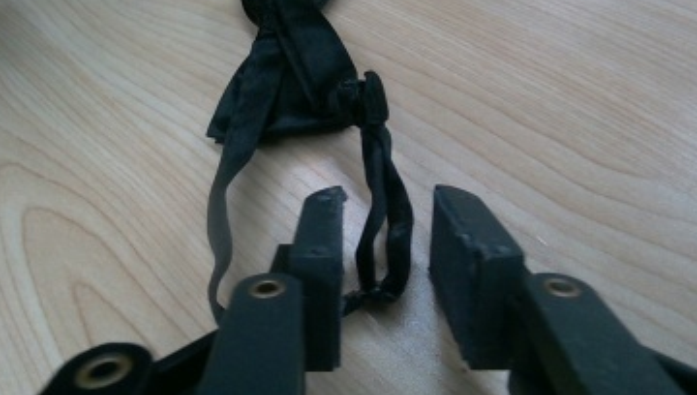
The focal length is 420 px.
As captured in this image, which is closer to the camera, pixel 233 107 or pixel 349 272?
pixel 349 272

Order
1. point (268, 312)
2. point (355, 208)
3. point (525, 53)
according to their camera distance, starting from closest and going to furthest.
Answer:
point (268, 312)
point (355, 208)
point (525, 53)

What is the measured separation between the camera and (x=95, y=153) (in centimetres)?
14.9

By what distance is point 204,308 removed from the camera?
11.1 centimetres

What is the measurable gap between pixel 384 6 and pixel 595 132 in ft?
0.313

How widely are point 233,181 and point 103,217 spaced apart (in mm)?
42

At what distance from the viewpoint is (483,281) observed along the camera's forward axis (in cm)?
7.0

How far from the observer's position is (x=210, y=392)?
0.160ft

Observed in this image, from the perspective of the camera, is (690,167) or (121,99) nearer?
(690,167)

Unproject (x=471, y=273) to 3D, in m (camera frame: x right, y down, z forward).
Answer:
(0.021, 0.013, 0.071)

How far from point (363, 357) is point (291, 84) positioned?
0.084m

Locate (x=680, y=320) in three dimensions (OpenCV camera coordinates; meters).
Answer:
(0.075, 0.028, 0.093)

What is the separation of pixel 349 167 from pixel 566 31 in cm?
9.3

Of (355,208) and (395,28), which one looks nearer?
(355,208)

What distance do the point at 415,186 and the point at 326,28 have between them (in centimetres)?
6.0

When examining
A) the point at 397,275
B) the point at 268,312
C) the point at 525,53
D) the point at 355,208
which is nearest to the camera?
the point at 268,312

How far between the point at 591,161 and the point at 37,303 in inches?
6.39

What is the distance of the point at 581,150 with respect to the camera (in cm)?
12.0

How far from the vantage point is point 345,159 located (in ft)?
0.431

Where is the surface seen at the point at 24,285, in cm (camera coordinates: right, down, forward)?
(-9.5, 2.6, 12.3)

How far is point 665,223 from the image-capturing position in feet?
0.345

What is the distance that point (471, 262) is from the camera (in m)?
0.071

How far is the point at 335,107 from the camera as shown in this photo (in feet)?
0.406
